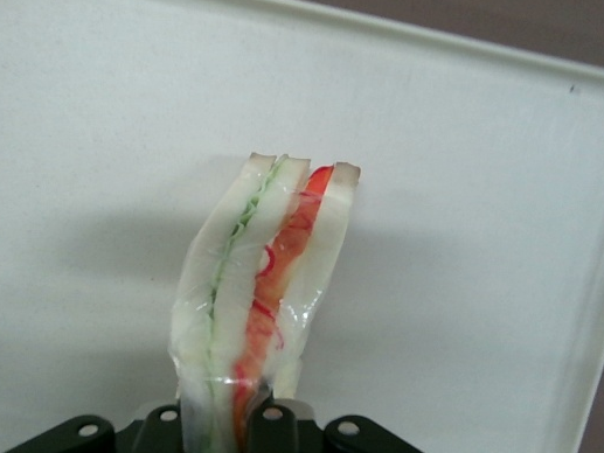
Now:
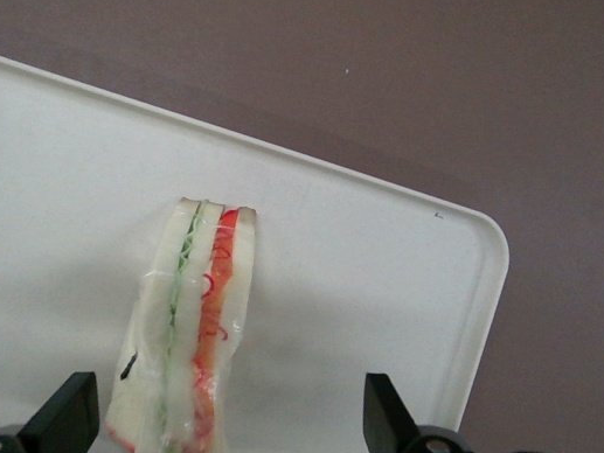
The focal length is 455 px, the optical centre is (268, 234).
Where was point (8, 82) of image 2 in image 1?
out of view
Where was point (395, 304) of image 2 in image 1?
[524, 207]
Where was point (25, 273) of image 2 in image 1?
[82, 218]
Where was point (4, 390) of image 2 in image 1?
[81, 355]
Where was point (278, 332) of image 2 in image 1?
[387, 255]
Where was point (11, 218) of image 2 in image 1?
[55, 153]
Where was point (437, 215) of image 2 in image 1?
[573, 89]
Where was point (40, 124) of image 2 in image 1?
[69, 27]
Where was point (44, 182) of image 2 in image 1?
[87, 103]
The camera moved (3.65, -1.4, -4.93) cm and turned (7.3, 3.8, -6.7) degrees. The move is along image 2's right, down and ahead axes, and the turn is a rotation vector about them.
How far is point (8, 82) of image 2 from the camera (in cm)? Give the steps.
Same point in image 1: out of view, so can't triangulate
Depth ≈ 24.5 cm
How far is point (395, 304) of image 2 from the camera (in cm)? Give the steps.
Same point in image 1: (524, 207)
Lens distortion: small
Corrected for the turn = (524, 207) rotated by (-7.3, -3.8, 6.7) degrees = (485, 292)
Disparity in x = 485 − 395 = 90 px
Pixels from centre = 485 − 268 = 217 px
Depth = (focal length × move right − pixels from centre × move ahead) / disparity = (455 × 3.65 − 217 × (-4.93)) / 90 = (1660.75 − (-1069.81)) / 90 = 2730.56 / 90 = 30.3 cm
